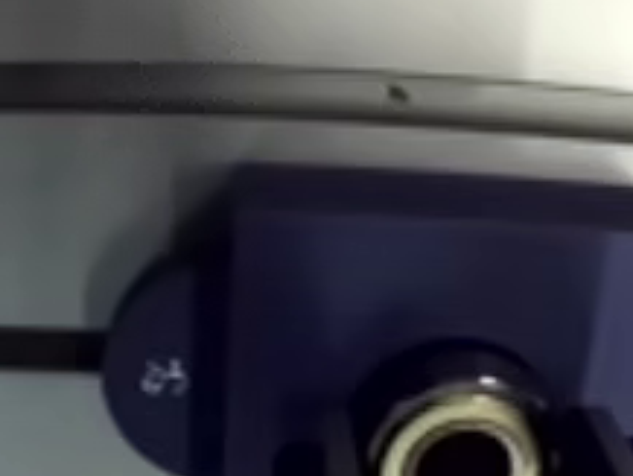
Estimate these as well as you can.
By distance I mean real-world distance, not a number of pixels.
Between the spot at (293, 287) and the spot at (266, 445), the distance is 2.9 centimeters.
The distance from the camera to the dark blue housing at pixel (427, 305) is 17.8 centimeters.
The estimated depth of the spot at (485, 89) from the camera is 19.8 centimeters.
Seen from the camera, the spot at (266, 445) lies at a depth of 18.5 centimeters.
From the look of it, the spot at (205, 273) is 18.9 centimeters from the camera.
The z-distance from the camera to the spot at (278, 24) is 18.5 centimeters.
